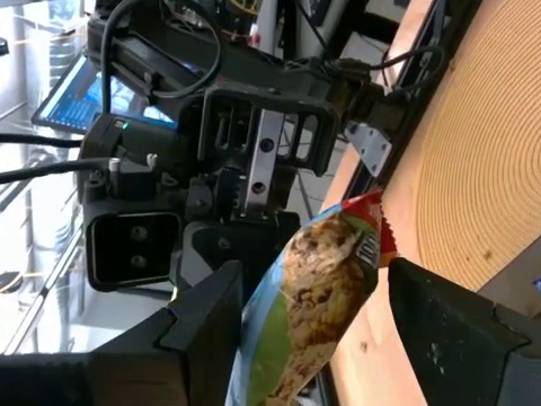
What's the straight distance from point (433, 299) over to point (135, 102)? Use centimetres. Use a full sentence.
The straight-line distance between point (433, 299) and point (135, 102) is 33.2 centimeters.
Estimate, in the real 3D scene, the distance from point (425, 318) to point (15, 120). Use centimetres. Use a full sentence.
The direct distance between point (425, 318) and point (15, 120) works out to 511.0 centimeters.
What depth would a depth sensor at the camera report for point (433, 299)? Use centimetres. Use a full sentence.
Relative to the camera, point (433, 299) sits at a depth of 7.9 centimeters.
distance point (103, 49) and point (280, 232)
Use centimetres. Use a full sentence.
The segment joining point (103, 49) and point (280, 232) has a length of 27.5 centimeters.
Tell me if point (280, 232) is farther away than point (15, 120). (Y/N)
N
